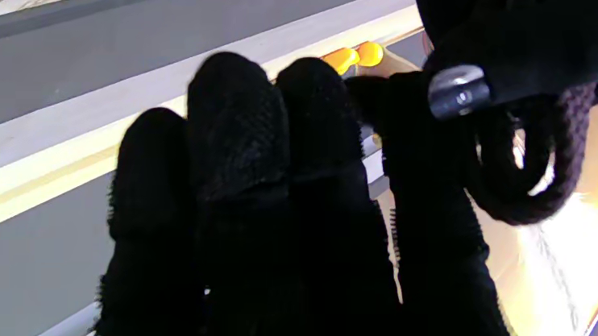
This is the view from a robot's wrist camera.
Q1. From where this photo was taken, how far away is the spot at pixel (46,42)? I need it in cm.
A1. 39.2 cm

Q2. For the spot at pixel (241,201) and the spot at pixel (315,24), whose distance to the camera is larger?
A2. the spot at pixel (315,24)

Q3. Compare the depth of the spot at pixel (65,213) and the spot at pixel (466,219); which is closer to the camera?
A3. the spot at pixel (466,219)

